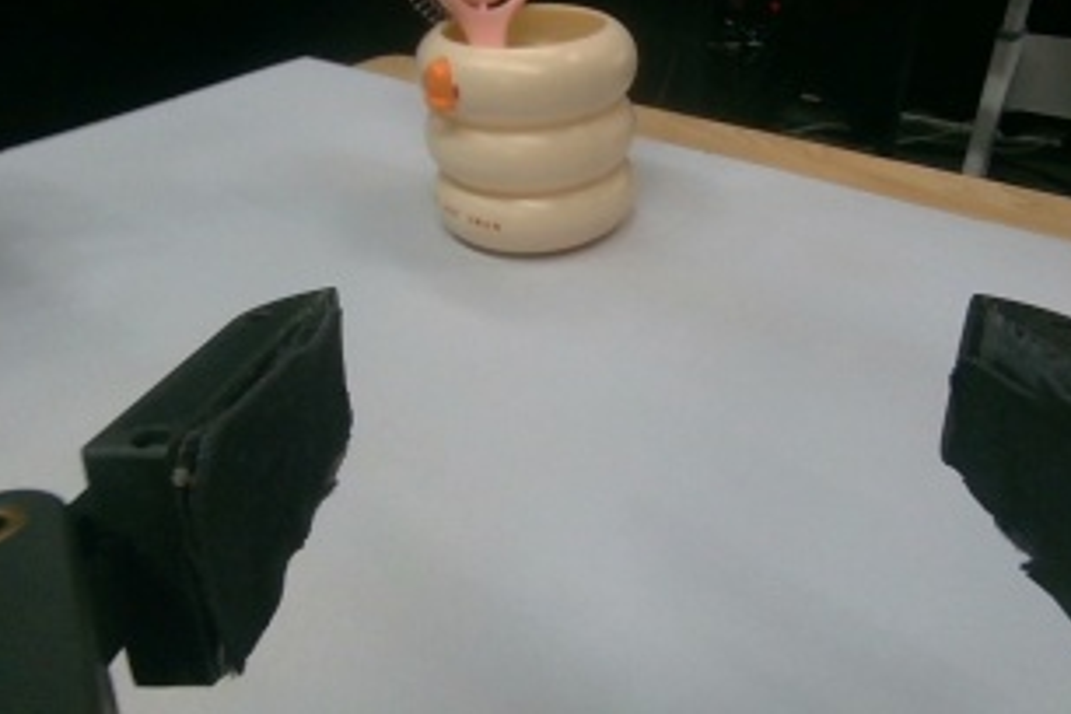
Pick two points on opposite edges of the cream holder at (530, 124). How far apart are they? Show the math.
Real span: about 9.7 cm
Edges: (428, 143), (633, 116)
Apparent span = sqrt((633 - 428)^2 + (143 - 116)^2) = 207 px
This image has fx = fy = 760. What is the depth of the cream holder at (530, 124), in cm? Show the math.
Depth = focal length * real span / apparent span = 760 * 9.7 / 207 = 35.6 cm
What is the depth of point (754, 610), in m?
0.210
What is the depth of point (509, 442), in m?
0.267
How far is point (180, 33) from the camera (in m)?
0.923
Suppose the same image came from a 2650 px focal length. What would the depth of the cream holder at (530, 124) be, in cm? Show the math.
Depth = focal length * real span / apparent span = 2650 * 9.7 / 207 = 124.2 cm
